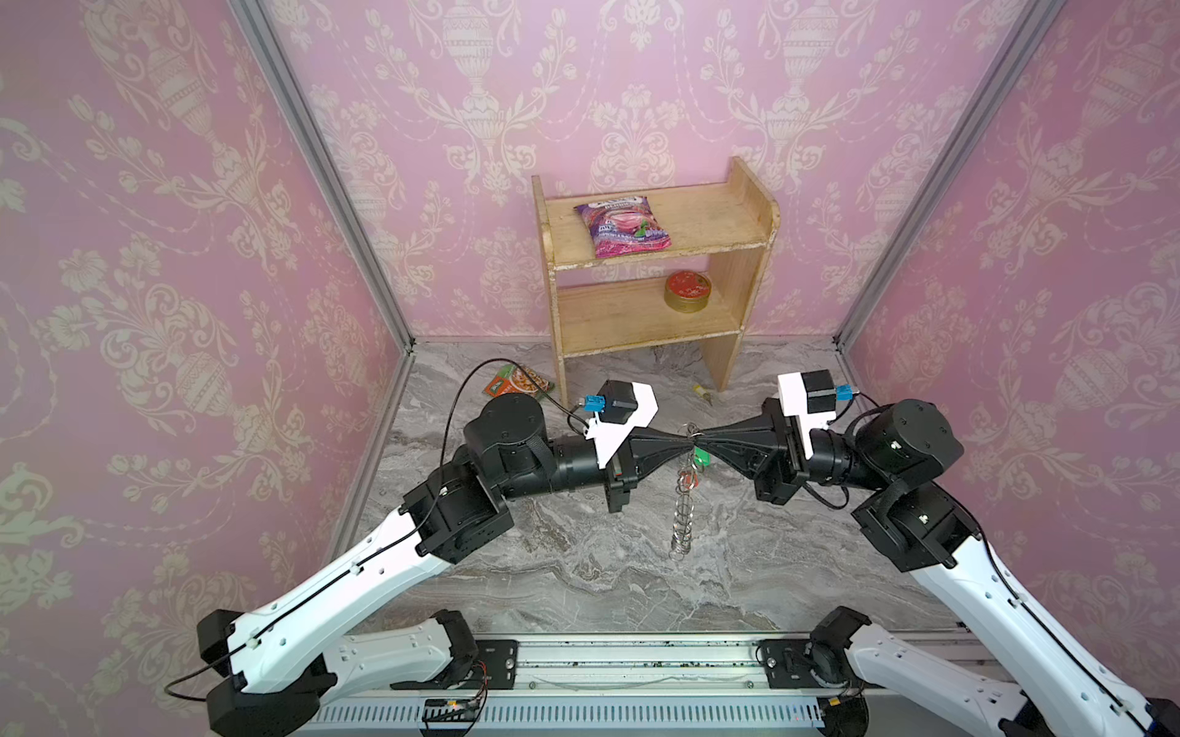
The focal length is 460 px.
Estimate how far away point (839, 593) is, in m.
0.821
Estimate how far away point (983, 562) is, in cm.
43.1
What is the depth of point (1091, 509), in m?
0.645
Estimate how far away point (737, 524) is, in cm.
90.2
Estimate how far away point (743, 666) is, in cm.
75.6
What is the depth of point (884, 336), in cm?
111.5
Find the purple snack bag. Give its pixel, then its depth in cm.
(626, 225), 77.2 cm
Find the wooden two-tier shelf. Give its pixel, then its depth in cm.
(689, 266), 109.1 cm
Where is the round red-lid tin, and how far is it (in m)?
(688, 292), 0.980 m
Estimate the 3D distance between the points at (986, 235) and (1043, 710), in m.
0.757
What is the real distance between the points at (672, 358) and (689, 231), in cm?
43.6
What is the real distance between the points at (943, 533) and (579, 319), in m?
0.716
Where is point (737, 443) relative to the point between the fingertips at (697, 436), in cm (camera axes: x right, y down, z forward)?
3.8, 0.4, -1.7
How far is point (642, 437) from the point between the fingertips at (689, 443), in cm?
6.0
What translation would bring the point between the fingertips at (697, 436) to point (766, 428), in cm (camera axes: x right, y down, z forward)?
6.8, -1.1, -1.9
